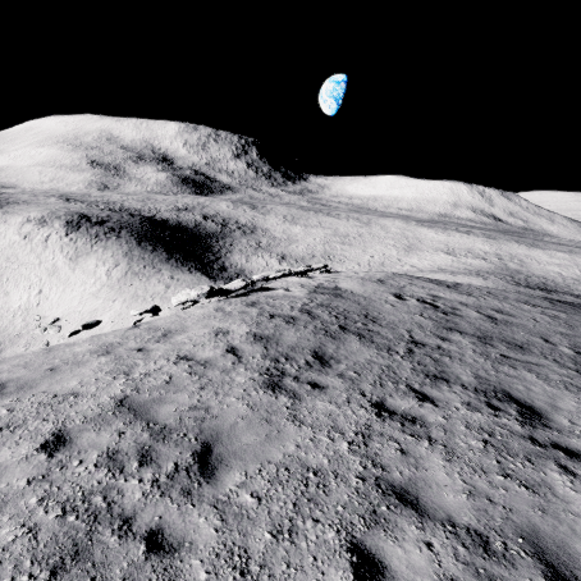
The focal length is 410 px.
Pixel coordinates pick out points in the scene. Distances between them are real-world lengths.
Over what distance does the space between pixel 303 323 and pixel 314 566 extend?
7926mm

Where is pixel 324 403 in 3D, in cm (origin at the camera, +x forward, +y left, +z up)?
(677, -59, -195)

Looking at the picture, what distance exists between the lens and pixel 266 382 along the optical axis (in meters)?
7.46

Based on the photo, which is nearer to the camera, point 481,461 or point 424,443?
point 481,461

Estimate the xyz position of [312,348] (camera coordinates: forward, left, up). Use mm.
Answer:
(9378, -535, -1392)

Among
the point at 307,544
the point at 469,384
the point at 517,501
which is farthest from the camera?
the point at 469,384

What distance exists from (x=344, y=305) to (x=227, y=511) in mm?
10093

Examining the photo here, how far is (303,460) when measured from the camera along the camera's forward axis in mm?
5200

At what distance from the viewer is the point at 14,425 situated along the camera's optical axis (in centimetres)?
569

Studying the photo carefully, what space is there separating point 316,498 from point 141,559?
6.21 feet

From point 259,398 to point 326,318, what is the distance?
5598 millimetres

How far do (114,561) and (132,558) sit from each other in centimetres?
15

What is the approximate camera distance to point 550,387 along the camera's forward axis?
8157 mm

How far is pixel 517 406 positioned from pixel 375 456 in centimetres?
352

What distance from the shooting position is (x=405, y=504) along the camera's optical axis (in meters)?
4.47

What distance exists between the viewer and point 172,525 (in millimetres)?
4012

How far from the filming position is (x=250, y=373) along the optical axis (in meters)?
7.80

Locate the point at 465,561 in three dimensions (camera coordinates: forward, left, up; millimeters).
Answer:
(3725, -1733, -2692)

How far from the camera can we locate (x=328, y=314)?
41.0 ft

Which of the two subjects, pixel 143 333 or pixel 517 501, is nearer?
pixel 517 501

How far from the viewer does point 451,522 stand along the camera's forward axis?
166 inches

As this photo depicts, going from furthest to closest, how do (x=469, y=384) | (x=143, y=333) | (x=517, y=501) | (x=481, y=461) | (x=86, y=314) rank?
(x=86, y=314)
(x=143, y=333)
(x=469, y=384)
(x=481, y=461)
(x=517, y=501)

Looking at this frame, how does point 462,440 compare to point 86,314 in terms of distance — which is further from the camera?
point 86,314
